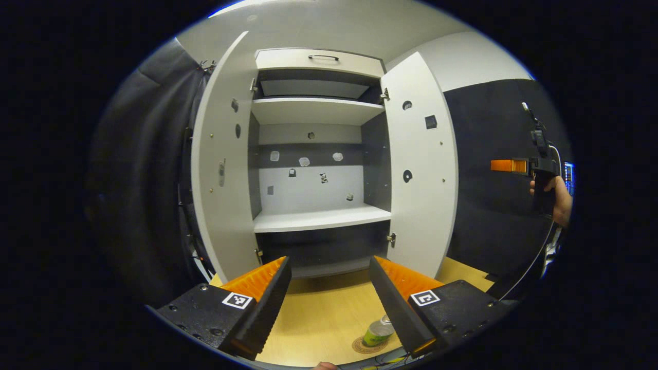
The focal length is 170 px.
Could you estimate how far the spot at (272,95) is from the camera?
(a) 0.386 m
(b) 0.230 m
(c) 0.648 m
c
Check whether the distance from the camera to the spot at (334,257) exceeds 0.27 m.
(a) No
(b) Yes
b
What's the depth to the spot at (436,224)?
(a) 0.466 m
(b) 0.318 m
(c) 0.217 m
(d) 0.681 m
b
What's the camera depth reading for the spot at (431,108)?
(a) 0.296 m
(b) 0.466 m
a
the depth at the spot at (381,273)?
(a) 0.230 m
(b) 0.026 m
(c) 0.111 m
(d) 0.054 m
c
